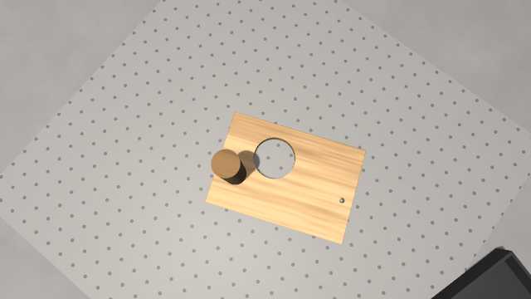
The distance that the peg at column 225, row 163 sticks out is 3 in.
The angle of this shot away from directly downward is 10 deg.
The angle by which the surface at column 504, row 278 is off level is 0 deg.
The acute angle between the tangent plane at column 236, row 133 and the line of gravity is 90 deg.
